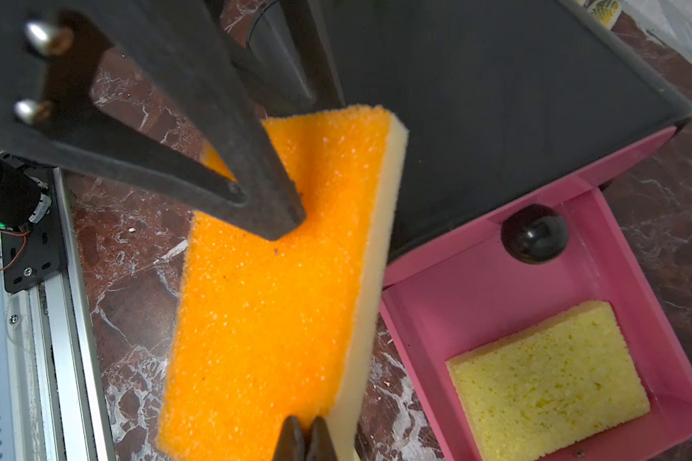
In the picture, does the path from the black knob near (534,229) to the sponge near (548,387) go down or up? Down
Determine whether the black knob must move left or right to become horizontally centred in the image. Left
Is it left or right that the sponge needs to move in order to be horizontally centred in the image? Left
